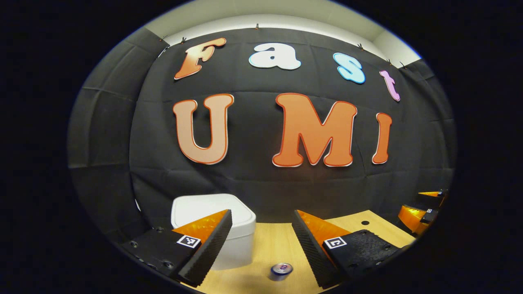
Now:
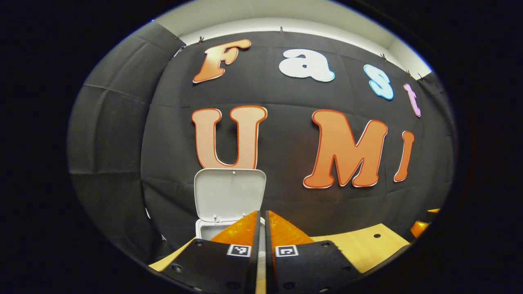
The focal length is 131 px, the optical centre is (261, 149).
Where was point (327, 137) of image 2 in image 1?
[290, 117]
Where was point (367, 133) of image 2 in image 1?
[334, 113]
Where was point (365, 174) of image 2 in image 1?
[336, 153]
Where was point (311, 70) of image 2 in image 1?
[279, 60]
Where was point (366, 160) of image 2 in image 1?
[335, 139]
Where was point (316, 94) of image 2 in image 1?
[283, 81]
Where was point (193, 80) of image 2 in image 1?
[175, 77]
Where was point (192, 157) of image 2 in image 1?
[174, 145]
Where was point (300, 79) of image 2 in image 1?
[267, 68]
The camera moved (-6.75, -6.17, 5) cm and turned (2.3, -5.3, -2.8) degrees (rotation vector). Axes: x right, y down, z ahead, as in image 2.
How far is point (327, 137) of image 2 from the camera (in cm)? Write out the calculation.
Same point in image 1: (290, 117)
Lens distortion: too large to triangulate
Depth ≈ 42.0 cm
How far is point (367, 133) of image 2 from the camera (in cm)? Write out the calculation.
Same point in image 1: (334, 113)
Lens distortion: too large to triangulate
Depth ≈ 38.4 cm
